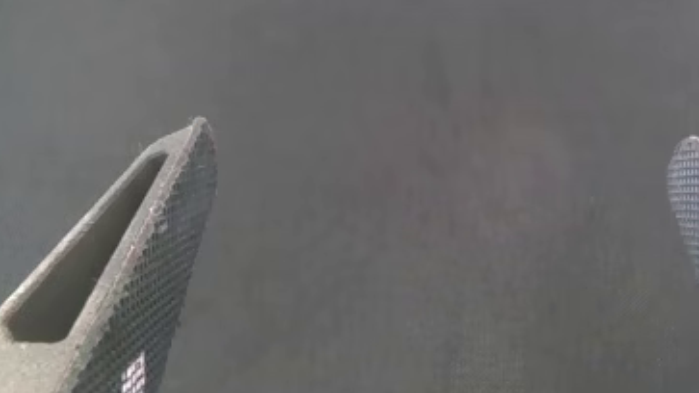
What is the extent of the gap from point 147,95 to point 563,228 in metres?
0.291

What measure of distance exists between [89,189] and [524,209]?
0.860 ft

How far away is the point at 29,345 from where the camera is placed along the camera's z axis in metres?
0.084

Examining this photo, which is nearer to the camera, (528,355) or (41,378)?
(41,378)

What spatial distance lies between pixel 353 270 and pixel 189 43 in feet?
0.777

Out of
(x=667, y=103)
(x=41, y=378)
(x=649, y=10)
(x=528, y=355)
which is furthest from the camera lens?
(x=649, y=10)

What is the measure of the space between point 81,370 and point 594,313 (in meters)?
0.283

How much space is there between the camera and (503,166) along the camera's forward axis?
0.377 m

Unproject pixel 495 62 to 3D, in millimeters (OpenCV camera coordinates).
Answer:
(104, -95, 434)

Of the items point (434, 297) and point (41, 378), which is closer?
point (41, 378)

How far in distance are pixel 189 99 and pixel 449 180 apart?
18.9 centimetres

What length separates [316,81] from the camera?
17.15 inches

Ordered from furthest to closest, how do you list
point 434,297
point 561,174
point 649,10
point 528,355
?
point 649,10
point 561,174
point 434,297
point 528,355

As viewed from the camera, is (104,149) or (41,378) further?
(104,149)

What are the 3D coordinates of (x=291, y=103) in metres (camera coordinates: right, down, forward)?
(-0.038, -0.063, 0.425)

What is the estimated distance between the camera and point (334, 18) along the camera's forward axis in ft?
1.571

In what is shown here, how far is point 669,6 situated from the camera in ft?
1.501

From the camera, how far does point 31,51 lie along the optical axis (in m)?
0.483

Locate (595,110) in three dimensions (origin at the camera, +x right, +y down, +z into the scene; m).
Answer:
(0.163, -0.056, 0.399)

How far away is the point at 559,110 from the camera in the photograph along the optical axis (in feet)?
1.316

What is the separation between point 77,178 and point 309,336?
18.7cm

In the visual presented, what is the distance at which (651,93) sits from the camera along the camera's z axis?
1.322 ft

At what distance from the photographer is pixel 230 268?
34.9cm
